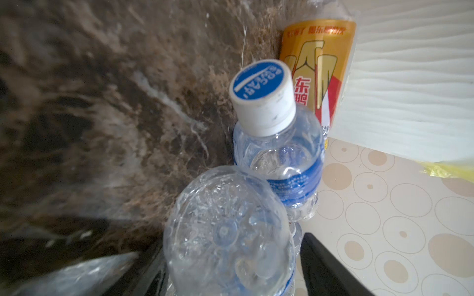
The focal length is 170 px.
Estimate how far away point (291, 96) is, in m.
0.077
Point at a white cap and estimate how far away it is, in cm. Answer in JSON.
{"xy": [260, 89], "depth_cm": 7.3}
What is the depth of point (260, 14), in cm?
12.0
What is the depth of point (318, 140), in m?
0.097
